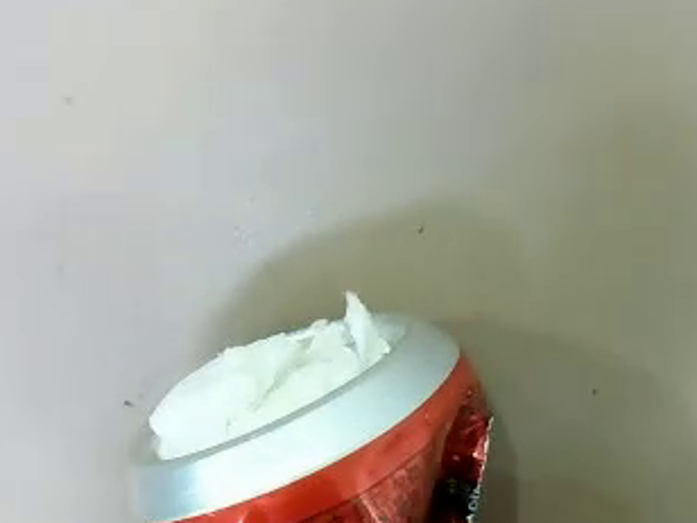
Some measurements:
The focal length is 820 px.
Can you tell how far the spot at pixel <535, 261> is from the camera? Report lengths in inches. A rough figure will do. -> 5 inches
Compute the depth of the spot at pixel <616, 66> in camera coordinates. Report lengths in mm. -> 118 millimetres
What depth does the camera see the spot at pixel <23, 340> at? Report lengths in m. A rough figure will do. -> 0.15 metres
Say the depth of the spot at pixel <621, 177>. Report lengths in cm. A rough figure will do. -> 12 centimetres
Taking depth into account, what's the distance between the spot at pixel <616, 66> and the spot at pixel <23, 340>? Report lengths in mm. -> 114 millimetres
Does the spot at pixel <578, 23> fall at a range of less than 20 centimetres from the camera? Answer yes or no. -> Yes
